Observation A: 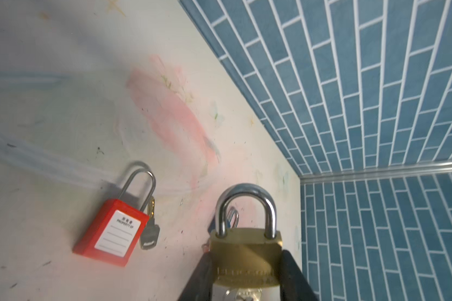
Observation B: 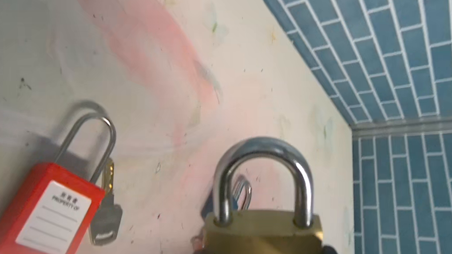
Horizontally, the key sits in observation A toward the left.
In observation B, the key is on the left.
